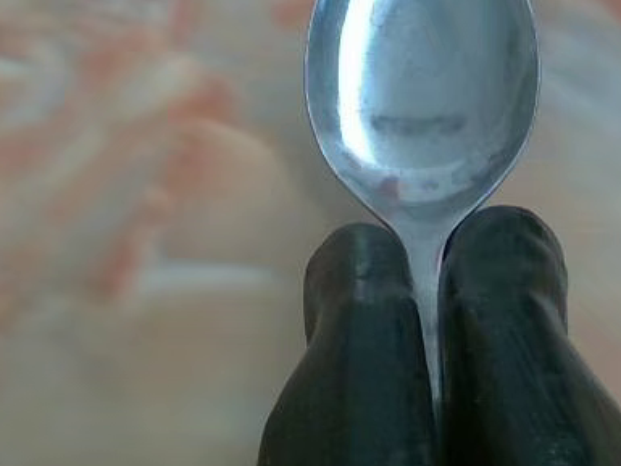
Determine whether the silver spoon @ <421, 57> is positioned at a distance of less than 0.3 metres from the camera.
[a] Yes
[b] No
[a] Yes
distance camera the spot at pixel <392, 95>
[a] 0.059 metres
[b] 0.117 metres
[b] 0.117 metres
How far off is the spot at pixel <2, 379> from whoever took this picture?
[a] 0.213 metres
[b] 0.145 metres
[b] 0.145 metres
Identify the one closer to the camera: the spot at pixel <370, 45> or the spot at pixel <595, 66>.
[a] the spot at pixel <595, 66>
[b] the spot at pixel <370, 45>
[b] the spot at pixel <370, 45>
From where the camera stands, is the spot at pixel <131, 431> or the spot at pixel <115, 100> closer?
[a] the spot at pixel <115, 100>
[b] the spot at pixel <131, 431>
[b] the spot at pixel <131, 431>
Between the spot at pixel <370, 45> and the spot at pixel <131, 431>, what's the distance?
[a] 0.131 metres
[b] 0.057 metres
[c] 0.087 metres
[c] 0.087 metres
